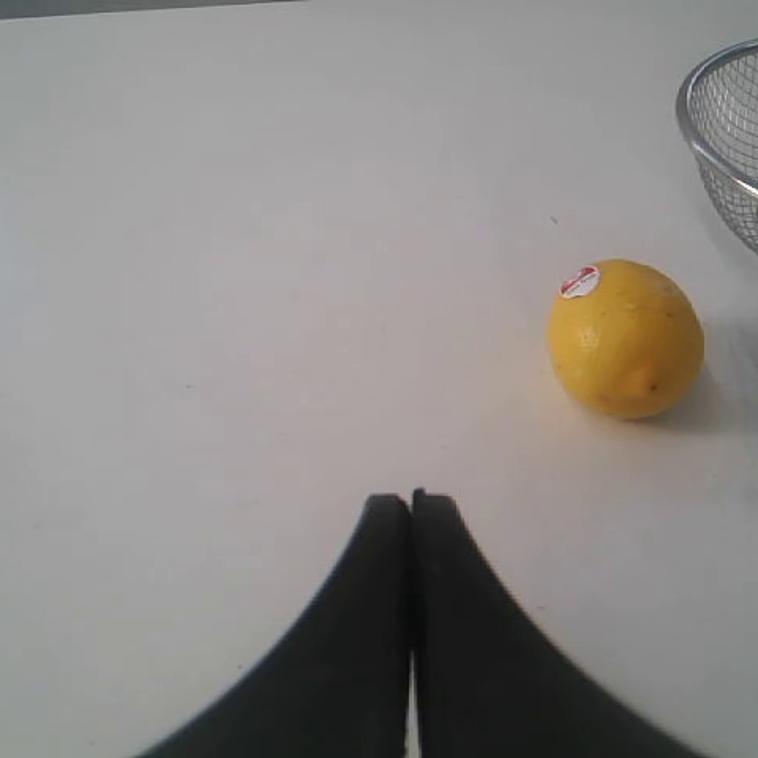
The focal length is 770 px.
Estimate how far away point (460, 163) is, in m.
0.45
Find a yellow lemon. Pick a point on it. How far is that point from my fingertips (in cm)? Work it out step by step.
Where the fingertips would meet: at (409, 551), depth ≈ 12.0 cm
Yellow lemon: at (626, 337), depth ≈ 26.6 cm
Ahead = object depth - fingertip depth = 26.6 - 12.0 = 14.6 cm
Right of the fingertips ≈ 7.6 cm
Down from the fingertips ≈ -3.4 cm
Straight-line distance = √(ahead² + right² + down²) = √(14.6² + 7.6² + (-3.4)²) = 16.8 cm
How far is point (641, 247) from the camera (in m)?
0.39
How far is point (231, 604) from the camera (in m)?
0.24
